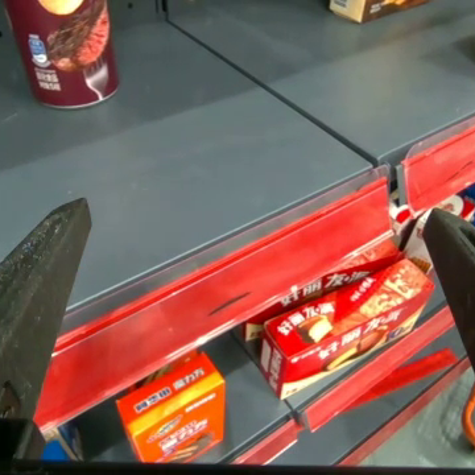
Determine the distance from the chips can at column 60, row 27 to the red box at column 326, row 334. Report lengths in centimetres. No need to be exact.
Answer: 43 centimetres
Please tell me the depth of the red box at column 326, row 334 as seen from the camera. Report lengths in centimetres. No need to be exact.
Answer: 53 centimetres
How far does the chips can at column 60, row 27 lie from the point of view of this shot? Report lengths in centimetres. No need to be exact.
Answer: 27 centimetres
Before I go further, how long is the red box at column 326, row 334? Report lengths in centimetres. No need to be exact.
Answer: 25 centimetres
